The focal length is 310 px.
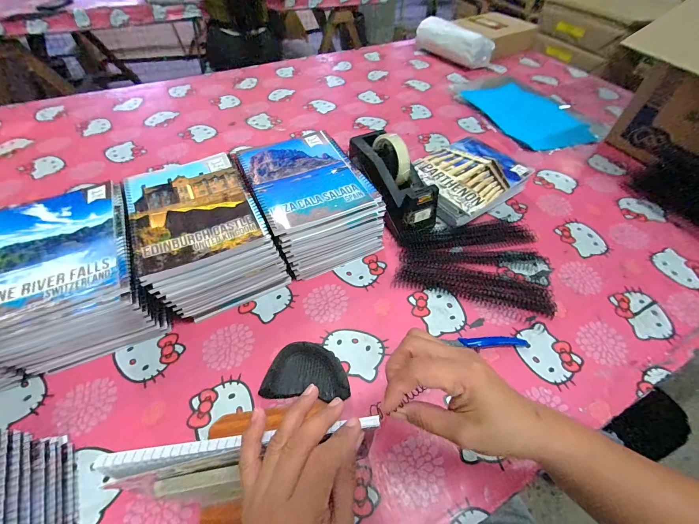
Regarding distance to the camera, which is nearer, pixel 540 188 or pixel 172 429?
pixel 172 429

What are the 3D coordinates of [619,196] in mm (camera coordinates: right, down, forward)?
(538, -131, 617)

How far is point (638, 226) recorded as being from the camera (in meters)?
0.578

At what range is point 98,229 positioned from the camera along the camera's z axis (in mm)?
385

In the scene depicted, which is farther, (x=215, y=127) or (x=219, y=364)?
(x=215, y=127)

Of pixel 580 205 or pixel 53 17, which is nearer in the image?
pixel 580 205

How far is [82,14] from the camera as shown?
1.347 metres

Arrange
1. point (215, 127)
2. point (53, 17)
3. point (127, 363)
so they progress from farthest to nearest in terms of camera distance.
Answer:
1. point (53, 17)
2. point (215, 127)
3. point (127, 363)

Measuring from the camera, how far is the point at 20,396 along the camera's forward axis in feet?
1.241

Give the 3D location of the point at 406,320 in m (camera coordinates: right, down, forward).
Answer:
(0.084, 0.086, 0.451)

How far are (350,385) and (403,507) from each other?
0.132 m

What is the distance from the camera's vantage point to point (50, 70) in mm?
1556

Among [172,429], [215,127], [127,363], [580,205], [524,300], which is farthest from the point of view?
[215,127]

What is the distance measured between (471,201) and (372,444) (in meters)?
0.402

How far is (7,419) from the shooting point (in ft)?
1.173

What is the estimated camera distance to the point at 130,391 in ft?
1.262

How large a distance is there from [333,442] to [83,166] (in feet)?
2.566

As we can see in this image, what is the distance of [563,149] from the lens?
2.298ft

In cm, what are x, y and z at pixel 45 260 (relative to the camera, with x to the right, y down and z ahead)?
(-35.2, -0.2, 35.8)

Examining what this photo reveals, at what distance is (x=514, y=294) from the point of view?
469 millimetres

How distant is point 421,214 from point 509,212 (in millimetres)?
205

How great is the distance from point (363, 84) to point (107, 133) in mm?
678

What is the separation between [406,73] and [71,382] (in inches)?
43.07
